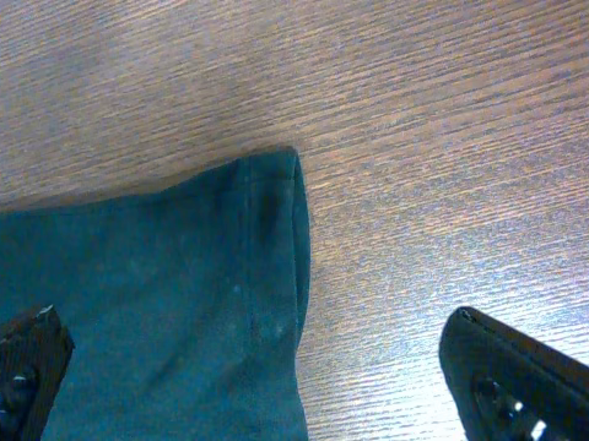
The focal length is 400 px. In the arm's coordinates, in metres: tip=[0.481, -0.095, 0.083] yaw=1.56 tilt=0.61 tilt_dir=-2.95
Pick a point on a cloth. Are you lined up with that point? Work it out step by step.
Cloth: at (167, 270)
Where the gripper would land, going straight down: (280, 327)
Offset right in the image ≈ -0.054 m
Offset up in the image ≈ 0.025 m
Image right, in the arm's axes = (cos(yaw), sin(yaw)) = (cos(1.56), sin(1.56)) = (0.011, 1.000)
Image up, in the arm's axes = (-sin(yaw), cos(yaw)) = (-1.000, 0.011)
Move = offset right · image right + offset up · image up = -0.054 · (0.011, 1.000) + 0.025 · (-1.000, 0.011) = (-0.026, -0.054) m
Target = tip + move = (0.481, -0.095) + (-0.026, -0.054) = (0.455, -0.149) m
Distance to move = √((-0.026)² + (-0.054)²) = 0.060 m
Lined up (within 0.02 m)? 0.060 ≥ 0.02, so no
